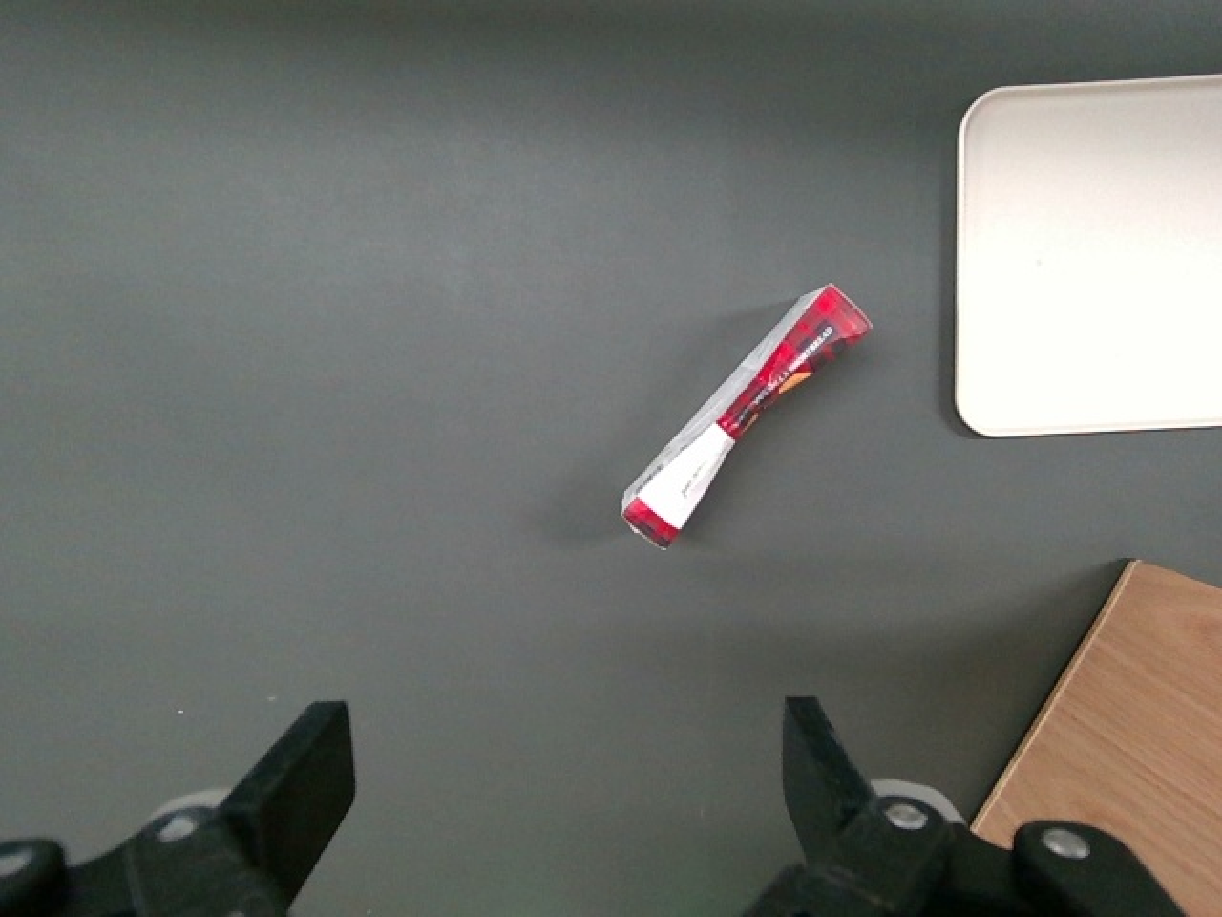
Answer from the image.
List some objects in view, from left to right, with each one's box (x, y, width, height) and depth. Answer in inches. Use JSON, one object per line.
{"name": "red and white box", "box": [621, 285, 250, 263], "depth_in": 19.2}
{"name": "white tray", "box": [957, 76, 265, 360], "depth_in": 22.9}
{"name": "brown wooden board", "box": [974, 562, 248, 353], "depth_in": 21.2}

